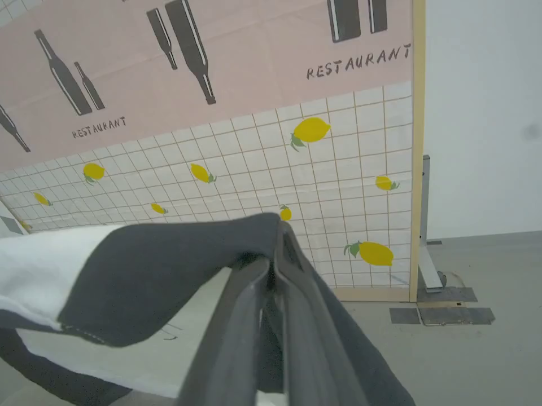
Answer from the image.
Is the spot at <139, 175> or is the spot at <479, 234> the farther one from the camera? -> The spot at <479, 234>.
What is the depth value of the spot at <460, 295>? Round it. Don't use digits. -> Thirty inches.
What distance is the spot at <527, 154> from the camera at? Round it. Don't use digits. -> Twenty-six inches.
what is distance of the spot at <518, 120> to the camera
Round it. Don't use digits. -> Twenty-five inches.
